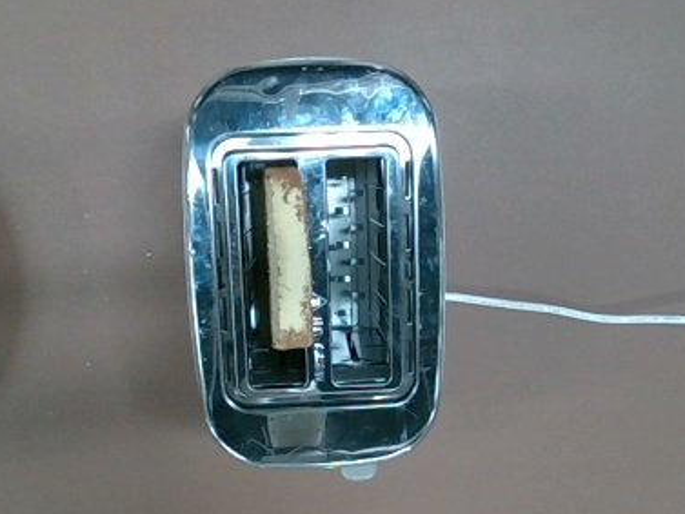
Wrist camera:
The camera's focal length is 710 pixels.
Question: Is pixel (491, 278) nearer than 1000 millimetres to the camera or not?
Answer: Yes

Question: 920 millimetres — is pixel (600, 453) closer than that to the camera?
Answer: Yes

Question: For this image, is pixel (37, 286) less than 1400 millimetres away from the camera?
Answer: Yes

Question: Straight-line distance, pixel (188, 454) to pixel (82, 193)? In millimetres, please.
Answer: 244 millimetres

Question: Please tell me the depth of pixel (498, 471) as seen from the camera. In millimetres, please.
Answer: 632 millimetres

